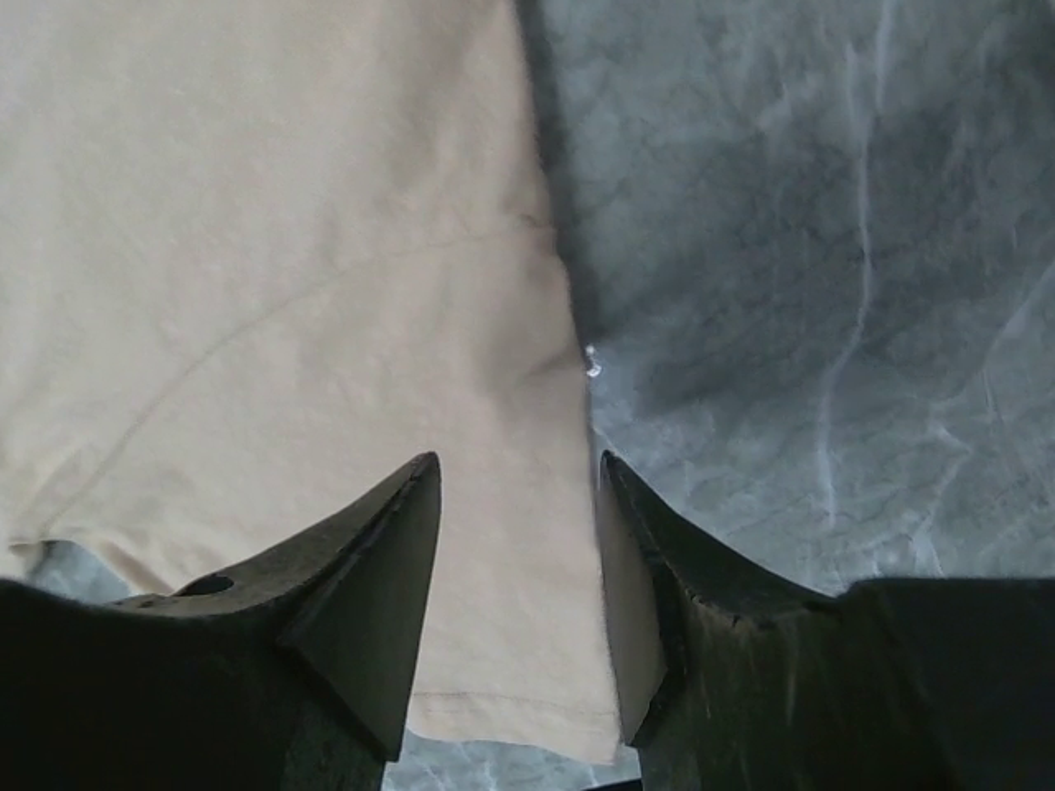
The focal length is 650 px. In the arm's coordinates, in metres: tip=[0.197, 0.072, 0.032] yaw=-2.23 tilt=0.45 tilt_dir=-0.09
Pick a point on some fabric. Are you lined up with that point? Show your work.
Fabric: pixel (284, 284)
Where the gripper would land: (547, 414)
Offset right in the picture ≈ -0.072 m
Offset up in the picture ≈ 0.031 m
Picture right, in the arm's axes = (cos(yaw), sin(yaw)) = (cos(-2.23), sin(-2.23)) = (-0.612, -0.790)
Picture up, in the arm's axes = (-sin(yaw), cos(yaw)) = (0.790, -0.612)
Move = offset right · picture right + offset up · picture up = -0.072 · (-0.612, -0.790) + 0.031 · (0.790, -0.612) = (0.069, 0.038) m
Goal = tip + move = (0.197, 0.072) + (0.069, 0.038) = (0.266, 0.110) m
Distance to move = √(0.069² + 0.038²) = 0.079 m
Lined up (within 0.02 m)? 0.079 ≥ 0.02, so no
